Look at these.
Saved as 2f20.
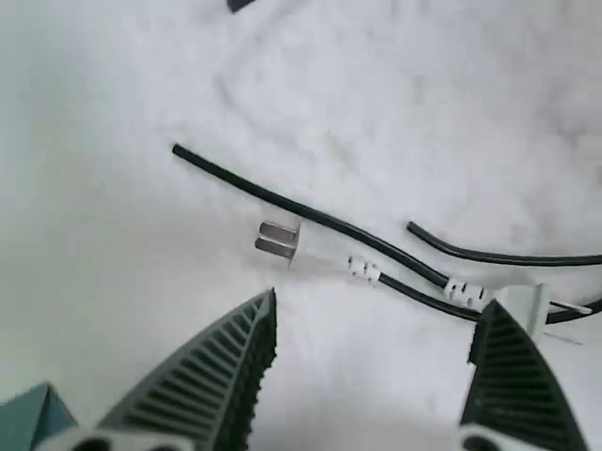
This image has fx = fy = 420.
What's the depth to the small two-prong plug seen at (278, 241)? 17.2 cm
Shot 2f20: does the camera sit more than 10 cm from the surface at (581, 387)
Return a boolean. true
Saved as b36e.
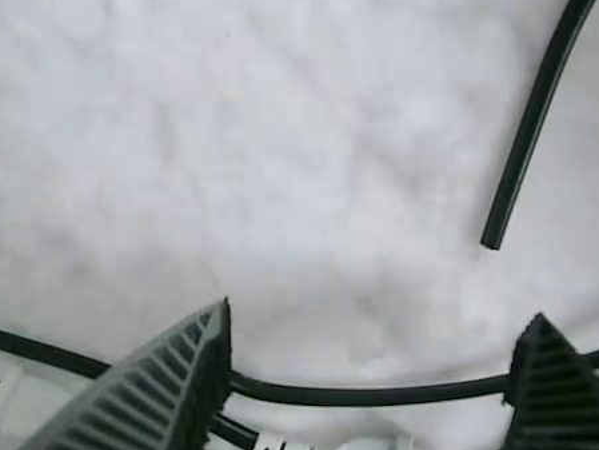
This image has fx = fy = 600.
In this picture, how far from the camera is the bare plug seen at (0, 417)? 13.7 cm
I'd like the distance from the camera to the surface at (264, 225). 14.4 cm
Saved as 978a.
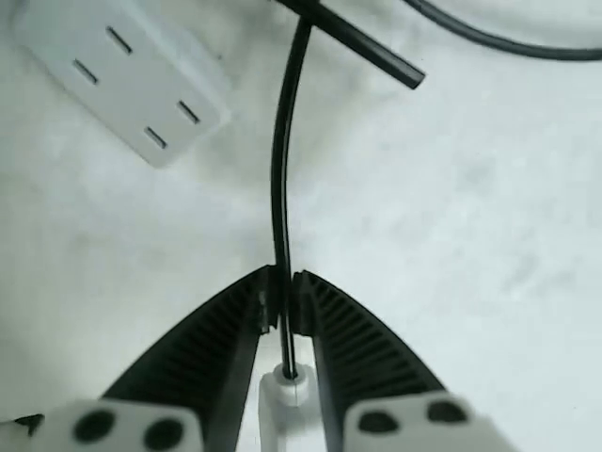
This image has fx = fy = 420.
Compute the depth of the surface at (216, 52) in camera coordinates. 12.5 cm
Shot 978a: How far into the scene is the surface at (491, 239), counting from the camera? 15.4 cm
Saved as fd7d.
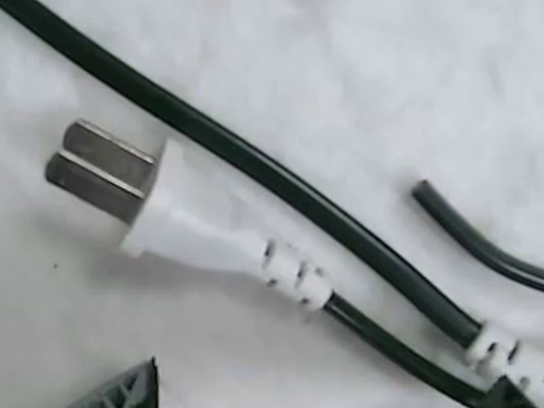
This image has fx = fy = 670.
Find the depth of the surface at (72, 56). 11.8 cm
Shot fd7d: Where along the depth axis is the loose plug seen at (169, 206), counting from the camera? 10.5 cm
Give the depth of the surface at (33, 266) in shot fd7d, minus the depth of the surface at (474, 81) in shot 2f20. -3.3 cm
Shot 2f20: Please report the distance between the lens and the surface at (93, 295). 20.9 cm
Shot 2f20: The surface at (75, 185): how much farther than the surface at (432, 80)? 3.5 cm
